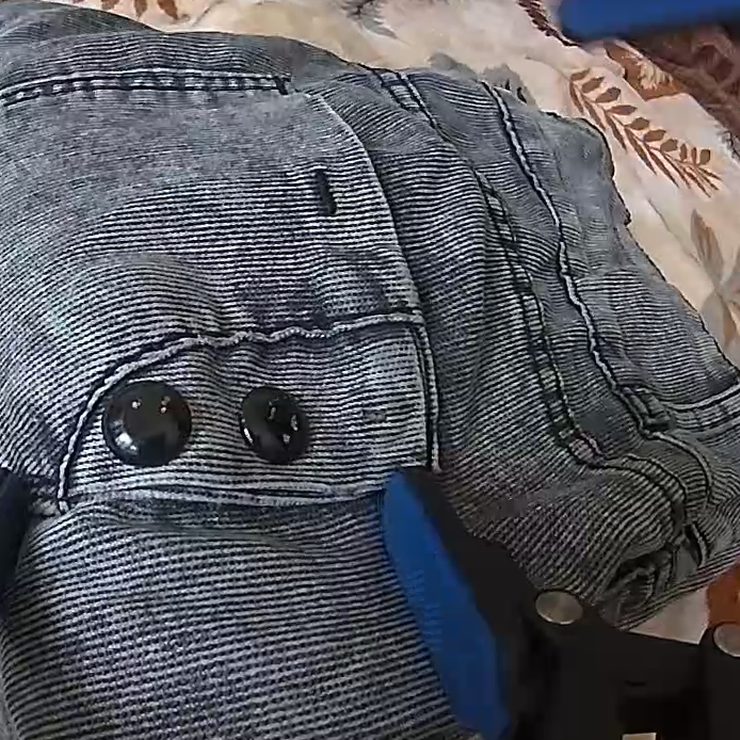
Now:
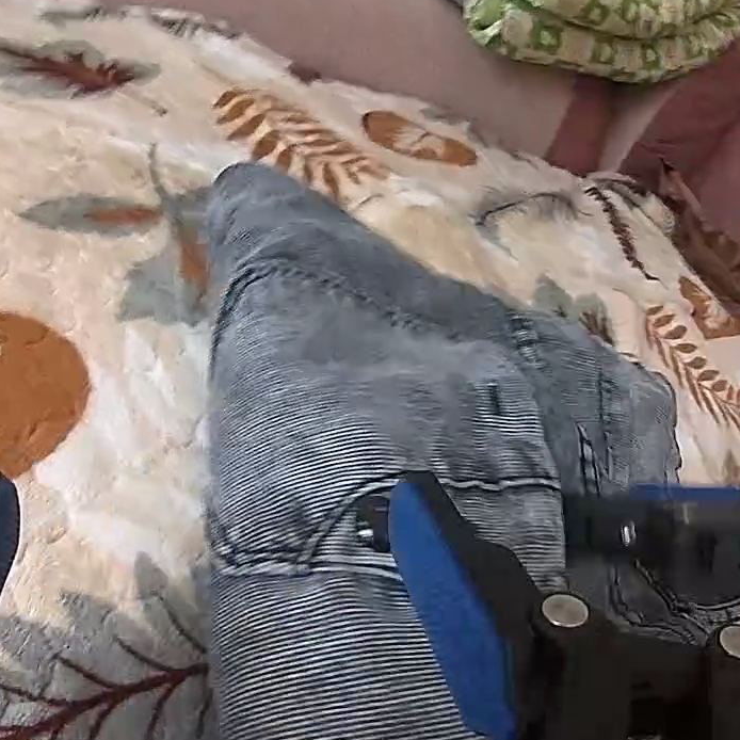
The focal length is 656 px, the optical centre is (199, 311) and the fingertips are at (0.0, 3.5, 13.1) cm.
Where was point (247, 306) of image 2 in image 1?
out of view
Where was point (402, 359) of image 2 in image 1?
[180, 158]
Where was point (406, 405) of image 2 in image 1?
[179, 235]
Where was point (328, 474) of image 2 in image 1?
[72, 363]
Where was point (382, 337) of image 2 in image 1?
[153, 130]
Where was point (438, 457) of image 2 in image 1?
[235, 302]
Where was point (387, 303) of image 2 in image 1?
[166, 77]
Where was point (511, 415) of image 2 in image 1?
[346, 210]
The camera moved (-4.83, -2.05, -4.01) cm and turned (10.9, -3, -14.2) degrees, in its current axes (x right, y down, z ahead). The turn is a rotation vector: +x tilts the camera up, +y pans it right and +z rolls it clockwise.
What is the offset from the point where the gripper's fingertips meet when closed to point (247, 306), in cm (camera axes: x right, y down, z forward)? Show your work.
In image 1: out of view, so can't triangulate
Estimated depth ≈ 20.0 cm
Right of the camera = (x − centre x) × depth / focal length = (247 − 199) × 20.0 / 656 = 1.5 cm
Down from the camera = (y − centre y) × depth / focal length = (306 − 311) × 20.0 / 656 = -0.2 cm
Offset = (right, down, depth) − fingertips = (1.5, -0.2, 20.0) − (0.0, 3.5, 13.1) = (1.5, -3.7, 6.9) cm
Would closing now pinch that exact spot? no
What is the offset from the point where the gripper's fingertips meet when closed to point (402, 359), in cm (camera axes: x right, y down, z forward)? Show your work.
In image 1: (180, 158)
Lens distortion: small
Without the rotation = (180, 158) rotated by (-10.9, 3, 14.2) degrees = (236, 288)
Disparity in x = 236 − 402 = -166 px
Pixels from centre = 236 − 199 = 37 px
Depth = (focal length × move right − pixels from centre × move ahead) / disparity = (656 × (-4.83) − 37 × (-4.01)) / (-166) = (-3168.48 − (-148.37)) / (-166) = -3020.11 / (-166) = 18.2 cm
Right of the camera ≈ 5.8 cm
Down from the camera ≈ 1.4 cm
Offset = (right, down, depth) − fingertips = (5.8, 1.4, 18.2) − (0.0, 3.5, 13.1) = (5.8, -2.1, 5.1) cm
Would closing now pinch that exact spot? no
